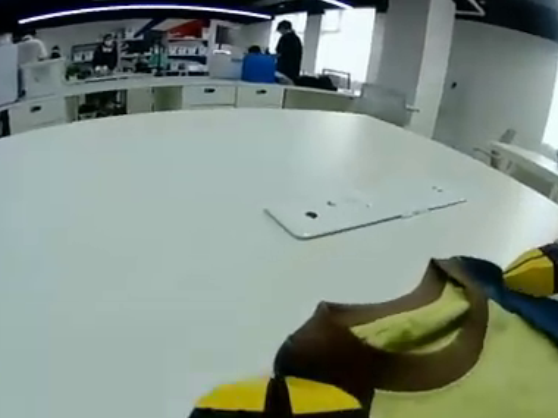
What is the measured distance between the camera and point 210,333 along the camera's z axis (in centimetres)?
13.9

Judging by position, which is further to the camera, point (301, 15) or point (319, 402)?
point (301, 15)

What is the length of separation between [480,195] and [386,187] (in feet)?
0.660

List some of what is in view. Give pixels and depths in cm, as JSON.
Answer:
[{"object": "shirt", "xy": [480, 404], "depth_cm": 10.1}, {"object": "white table", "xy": [55, 269], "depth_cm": 16.1}]

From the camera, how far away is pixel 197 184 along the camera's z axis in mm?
302

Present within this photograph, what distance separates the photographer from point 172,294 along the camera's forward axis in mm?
161

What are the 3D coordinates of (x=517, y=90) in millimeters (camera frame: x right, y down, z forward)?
(3579, -1944, 3394)

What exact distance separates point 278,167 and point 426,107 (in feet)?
14.255

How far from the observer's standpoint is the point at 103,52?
4.254 metres

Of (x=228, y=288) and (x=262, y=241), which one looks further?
(x=262, y=241)

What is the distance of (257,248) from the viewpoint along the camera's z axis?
21.3cm

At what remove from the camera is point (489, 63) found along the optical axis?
366.3 centimetres

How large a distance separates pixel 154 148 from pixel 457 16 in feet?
18.809

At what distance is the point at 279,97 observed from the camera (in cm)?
228.8

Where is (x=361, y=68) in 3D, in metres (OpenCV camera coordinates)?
(1.439, -2.502, 4.904)

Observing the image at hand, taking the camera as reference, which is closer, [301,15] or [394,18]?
[394,18]

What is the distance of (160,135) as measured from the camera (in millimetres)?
475

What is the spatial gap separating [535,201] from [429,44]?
13.121 ft
